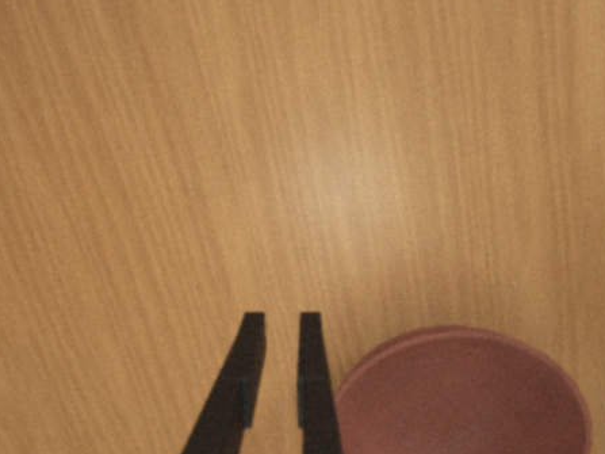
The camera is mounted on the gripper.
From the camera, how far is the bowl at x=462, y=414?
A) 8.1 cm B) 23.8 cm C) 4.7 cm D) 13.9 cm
B)
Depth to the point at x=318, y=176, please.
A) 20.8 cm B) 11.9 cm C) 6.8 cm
A)
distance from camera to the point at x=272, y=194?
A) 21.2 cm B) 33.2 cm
A)
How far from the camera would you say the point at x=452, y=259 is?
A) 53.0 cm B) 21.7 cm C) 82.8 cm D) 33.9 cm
B)
